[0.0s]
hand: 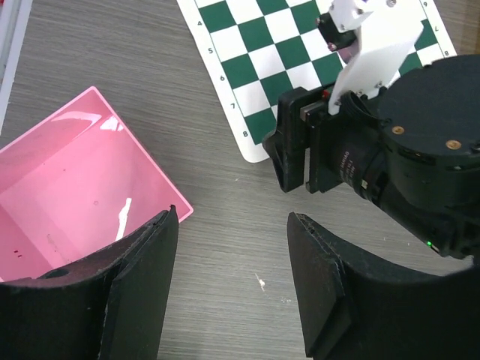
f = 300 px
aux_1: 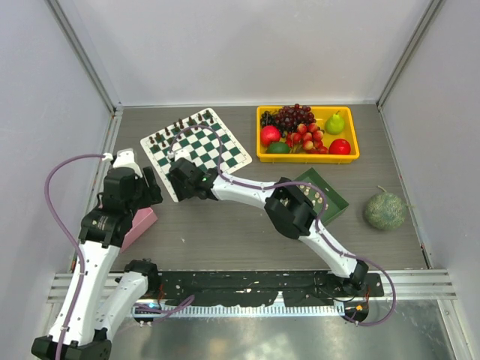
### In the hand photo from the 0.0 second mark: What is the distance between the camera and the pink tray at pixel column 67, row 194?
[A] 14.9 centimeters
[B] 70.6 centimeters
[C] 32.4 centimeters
C

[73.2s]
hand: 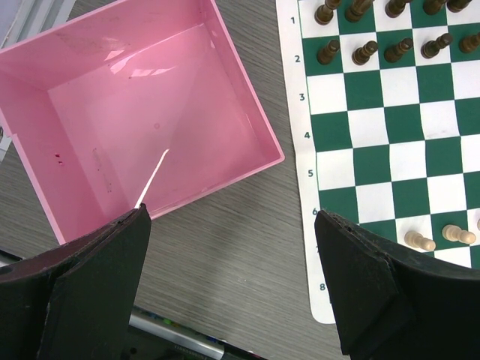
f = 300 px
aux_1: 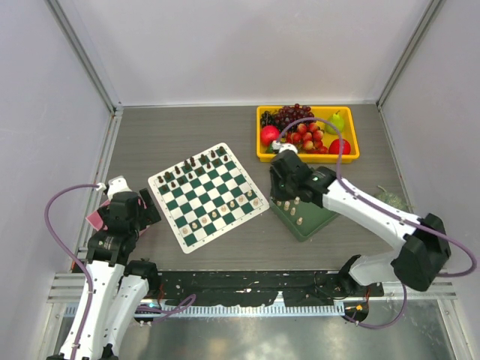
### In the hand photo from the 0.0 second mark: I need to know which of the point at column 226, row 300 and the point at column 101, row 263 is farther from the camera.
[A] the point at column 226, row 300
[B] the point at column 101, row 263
A

